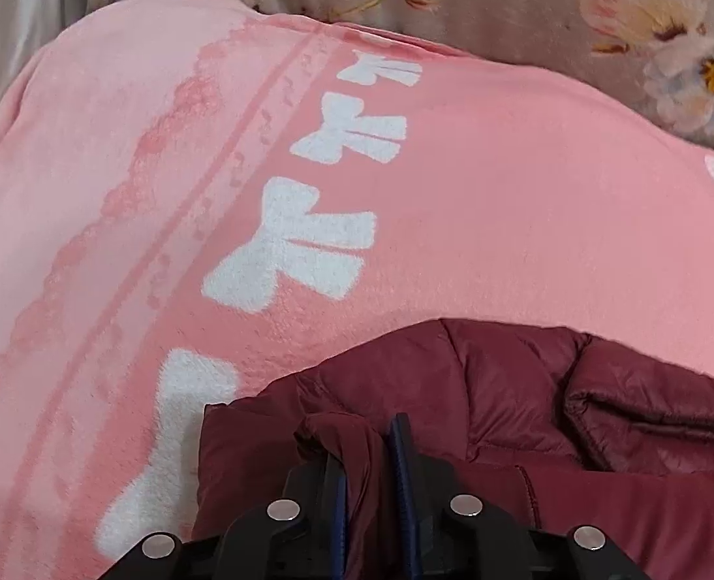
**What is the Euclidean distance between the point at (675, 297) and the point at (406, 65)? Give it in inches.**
15.4 in

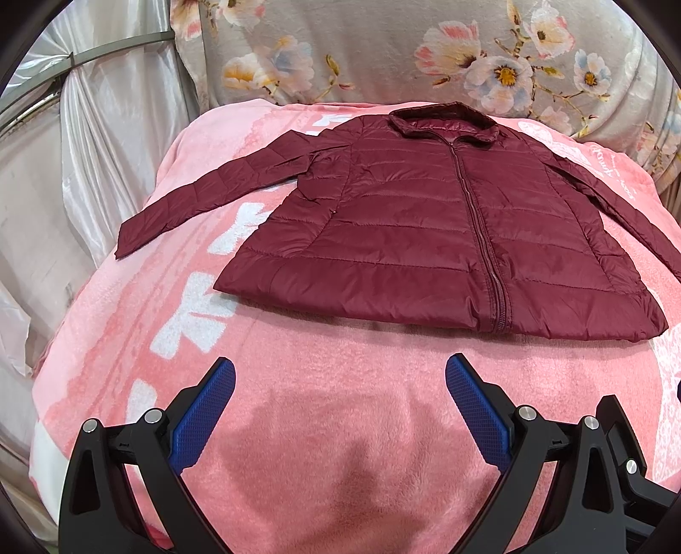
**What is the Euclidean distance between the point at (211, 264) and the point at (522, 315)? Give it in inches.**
13.3 in

